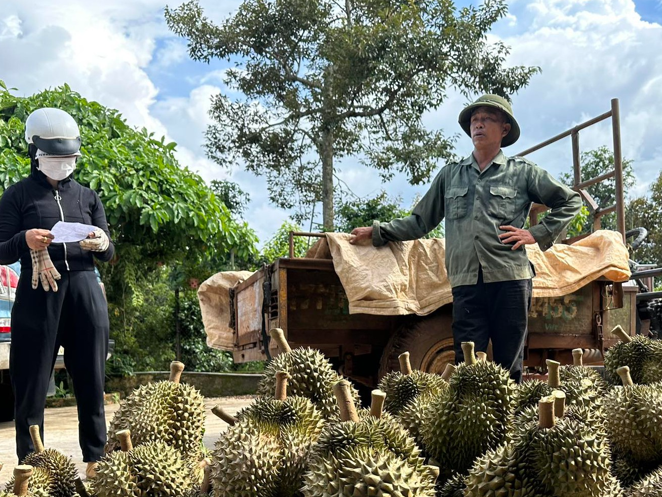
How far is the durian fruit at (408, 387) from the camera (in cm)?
282.8
